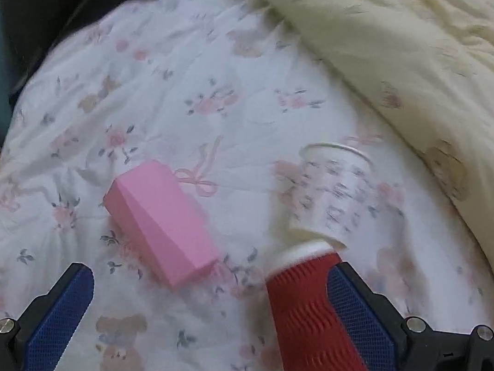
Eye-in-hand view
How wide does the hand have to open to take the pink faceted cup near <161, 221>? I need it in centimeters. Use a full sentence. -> Side to side, the width of the pink faceted cup near <161, 221> is about 6.6cm.
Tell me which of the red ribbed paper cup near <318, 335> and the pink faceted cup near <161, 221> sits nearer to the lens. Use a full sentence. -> The nearer to the camera, of the red ribbed paper cup near <318, 335> and the pink faceted cup near <161, 221>, is the red ribbed paper cup.
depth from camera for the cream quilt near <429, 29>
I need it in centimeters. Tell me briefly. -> Measured from the camera, the cream quilt is 21.1cm away.
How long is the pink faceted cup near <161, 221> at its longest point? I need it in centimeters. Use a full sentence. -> Measured end to end, the pink faceted cup near <161, 221> is approximately 10.3cm.
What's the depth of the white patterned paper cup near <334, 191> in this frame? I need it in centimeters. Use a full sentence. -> Along the camera's viewing axis, the white patterned paper cup near <334, 191> is 20.0cm out.
